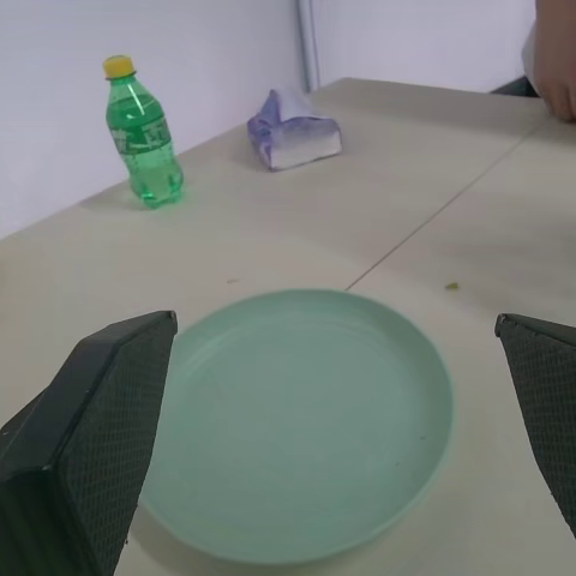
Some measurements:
Q: How wide should I open the fingers to get around the green bottle at x=138, y=125?
A: 2.4 inches
Q: Looking at this photo, is the plate at x=309, y=408 or the green bottle at x=138, y=125 farther from where the picture was taken?
A: The green bottle
Q: I want to know how far the plate at x=309, y=408 is from the green bottle at x=138, y=125.
A: 14.6 inches
Q: Sanity check: how long is the green bottle at x=138, y=125 really?
A: 6.3 inches
